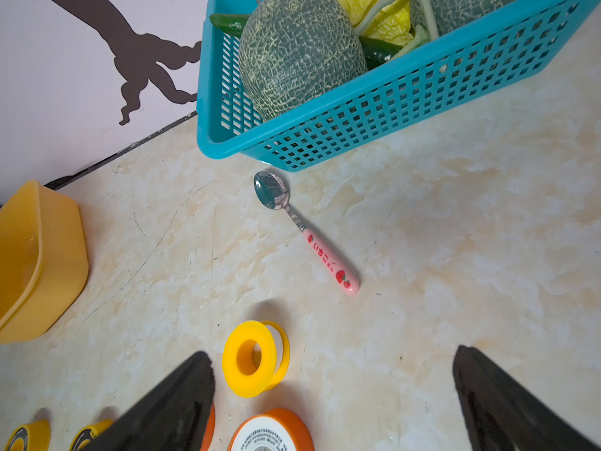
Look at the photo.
### If you push the yellow spool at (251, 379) sideways from its left side, as seen from the camera, does it move toward the gripper or away from the gripper?
Toward the gripper.

### On which side of the yellow spool, left or right as the camera sees it, should a brace go so it doesn't tip when the gripper pushes it sideways?
Left.

